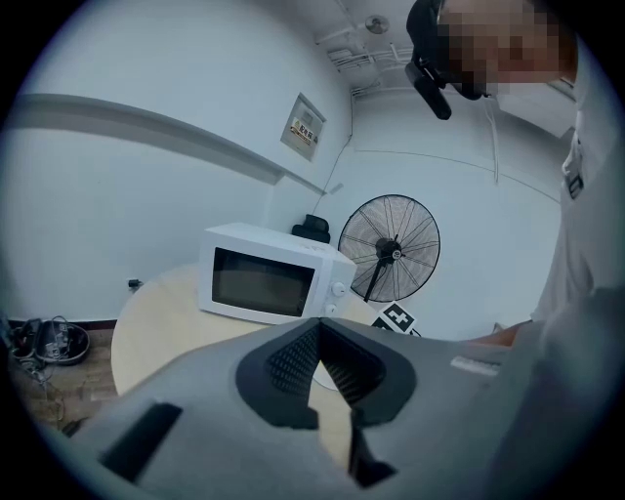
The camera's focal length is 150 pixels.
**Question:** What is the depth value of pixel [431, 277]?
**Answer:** About 1171 mm.

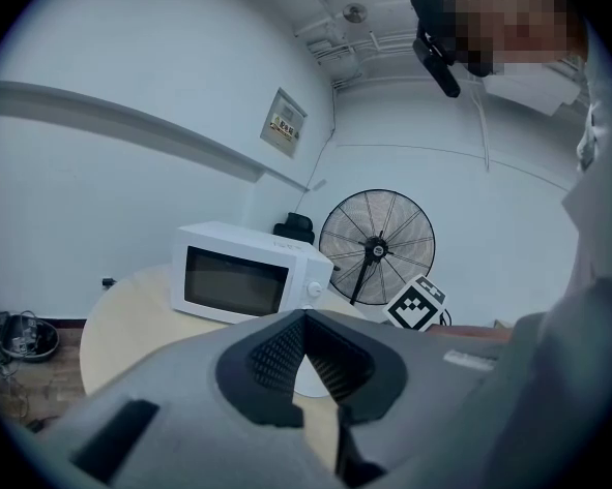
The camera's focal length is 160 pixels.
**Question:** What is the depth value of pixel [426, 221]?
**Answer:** About 821 mm.

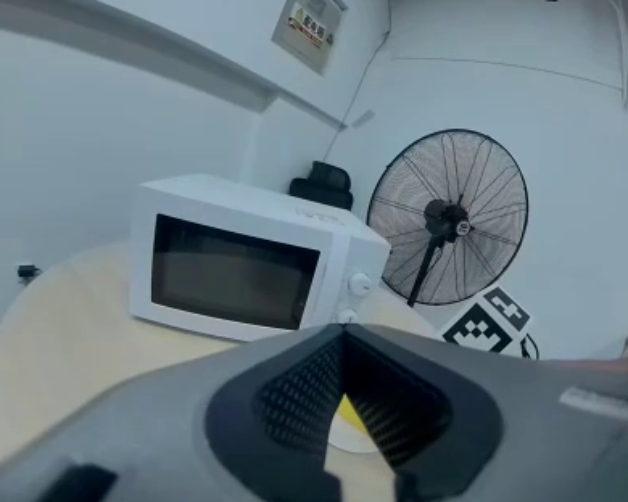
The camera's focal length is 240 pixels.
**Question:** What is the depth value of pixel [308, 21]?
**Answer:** About 1044 mm.

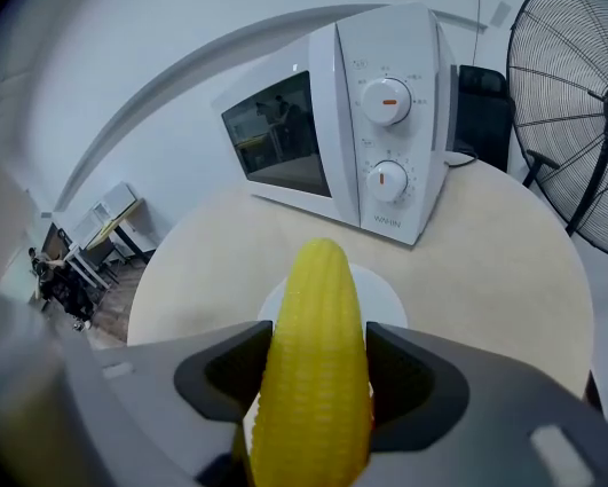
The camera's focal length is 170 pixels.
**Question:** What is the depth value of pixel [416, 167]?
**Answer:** About 135 mm.

